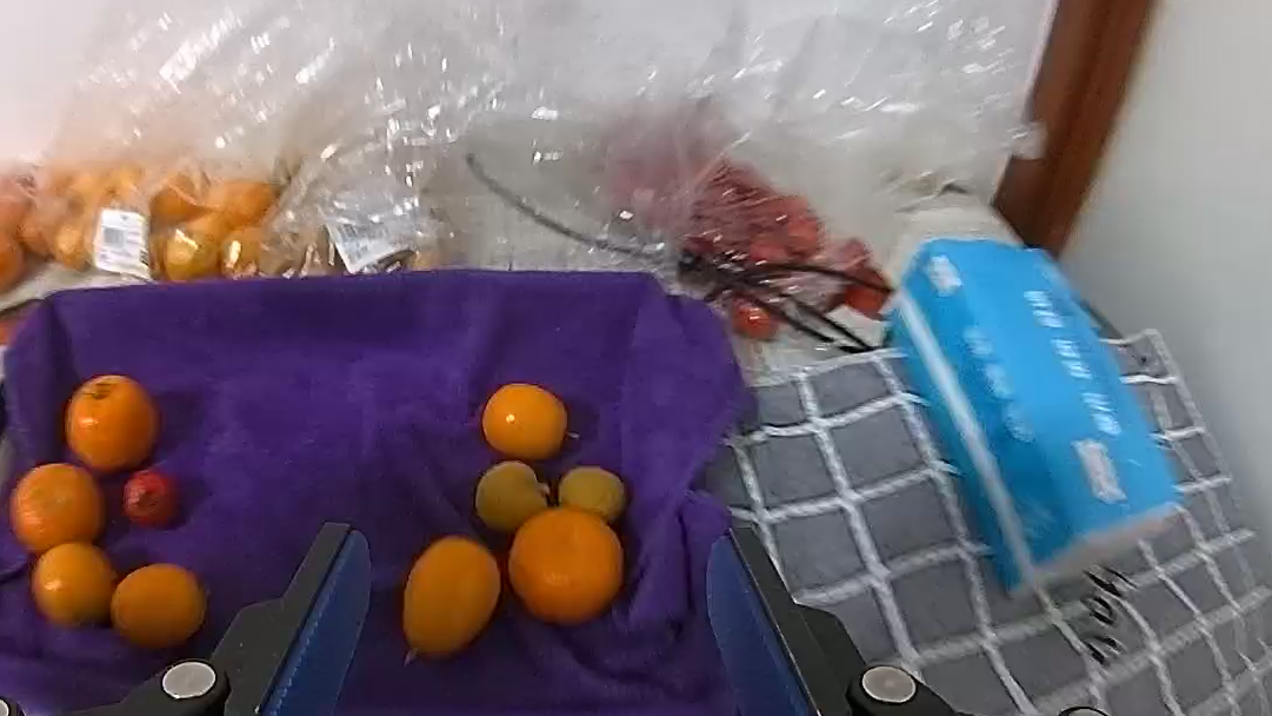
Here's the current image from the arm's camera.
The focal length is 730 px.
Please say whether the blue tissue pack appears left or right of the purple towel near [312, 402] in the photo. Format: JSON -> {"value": "right"}
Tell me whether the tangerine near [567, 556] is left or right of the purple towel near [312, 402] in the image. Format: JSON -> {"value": "right"}
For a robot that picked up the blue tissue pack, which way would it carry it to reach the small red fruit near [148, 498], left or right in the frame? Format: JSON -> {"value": "left"}
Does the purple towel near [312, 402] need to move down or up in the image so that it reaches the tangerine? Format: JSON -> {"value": "down"}
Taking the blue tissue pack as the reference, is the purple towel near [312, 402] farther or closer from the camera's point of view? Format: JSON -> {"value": "farther"}
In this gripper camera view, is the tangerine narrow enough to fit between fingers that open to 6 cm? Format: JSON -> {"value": true}
